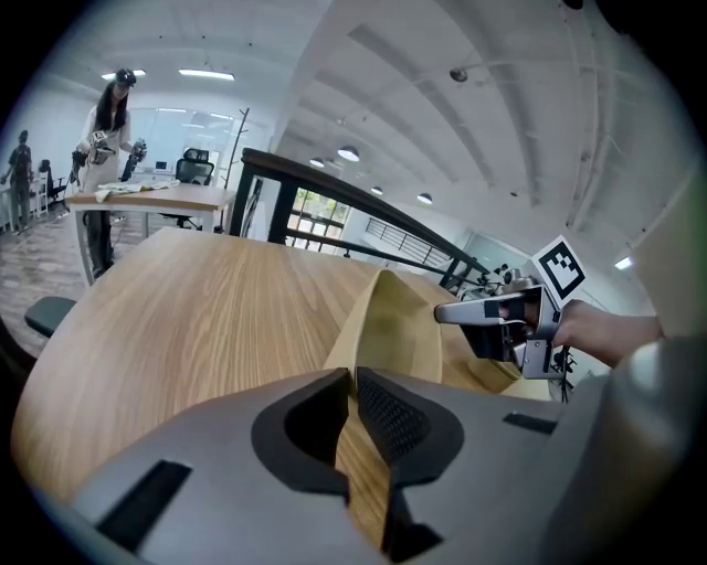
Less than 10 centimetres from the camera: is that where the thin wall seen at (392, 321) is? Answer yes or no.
no
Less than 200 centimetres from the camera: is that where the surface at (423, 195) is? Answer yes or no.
no
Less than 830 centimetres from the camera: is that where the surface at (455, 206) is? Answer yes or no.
yes
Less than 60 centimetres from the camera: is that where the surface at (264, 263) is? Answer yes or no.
yes
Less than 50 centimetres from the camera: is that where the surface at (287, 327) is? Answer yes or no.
yes
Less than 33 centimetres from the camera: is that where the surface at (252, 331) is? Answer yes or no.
yes
